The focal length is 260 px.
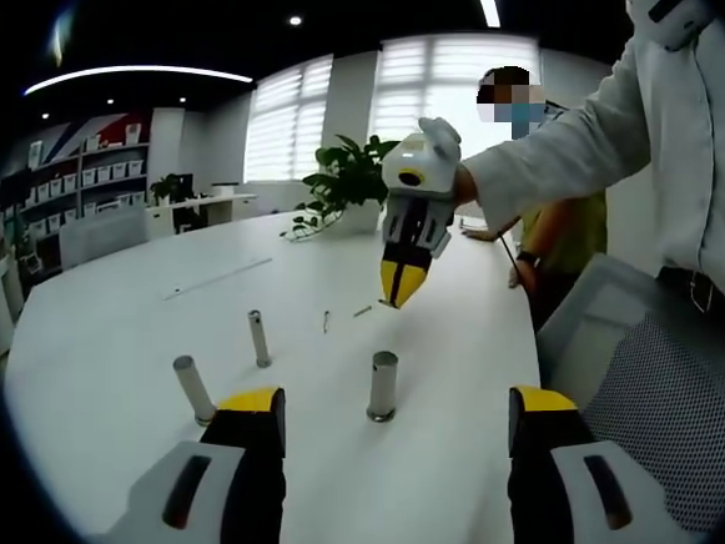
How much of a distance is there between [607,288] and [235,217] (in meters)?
3.412

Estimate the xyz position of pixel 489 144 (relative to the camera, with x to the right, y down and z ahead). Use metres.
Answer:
(1.124, -1.179, 1.985)

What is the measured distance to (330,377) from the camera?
0.835 feet

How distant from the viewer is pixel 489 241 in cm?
98.9

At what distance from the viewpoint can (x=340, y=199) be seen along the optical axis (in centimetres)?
85.2

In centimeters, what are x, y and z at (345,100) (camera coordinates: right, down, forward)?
(-25.7, -197.4, 257.4)

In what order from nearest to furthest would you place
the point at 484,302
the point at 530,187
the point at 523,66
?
the point at 530,187
the point at 484,302
the point at 523,66

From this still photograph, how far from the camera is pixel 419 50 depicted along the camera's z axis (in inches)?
79.84

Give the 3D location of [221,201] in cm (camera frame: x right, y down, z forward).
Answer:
(-171.5, -83.6, 276.3)

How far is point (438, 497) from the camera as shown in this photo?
0.126 metres

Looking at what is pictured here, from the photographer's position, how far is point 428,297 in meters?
0.449

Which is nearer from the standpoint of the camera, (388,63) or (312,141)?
(388,63)

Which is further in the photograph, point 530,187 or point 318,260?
point 318,260

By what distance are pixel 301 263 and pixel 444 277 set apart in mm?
323

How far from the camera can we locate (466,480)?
0.446ft

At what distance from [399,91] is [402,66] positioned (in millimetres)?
332

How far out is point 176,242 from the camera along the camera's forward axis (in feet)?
2.489

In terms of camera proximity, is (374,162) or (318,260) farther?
(374,162)

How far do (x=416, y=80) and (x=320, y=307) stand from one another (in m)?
2.748

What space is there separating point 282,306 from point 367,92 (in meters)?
2.848

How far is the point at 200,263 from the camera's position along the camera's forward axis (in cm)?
56.5

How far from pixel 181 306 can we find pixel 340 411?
12.94 inches

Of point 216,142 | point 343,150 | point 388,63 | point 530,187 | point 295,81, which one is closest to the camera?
point 530,187
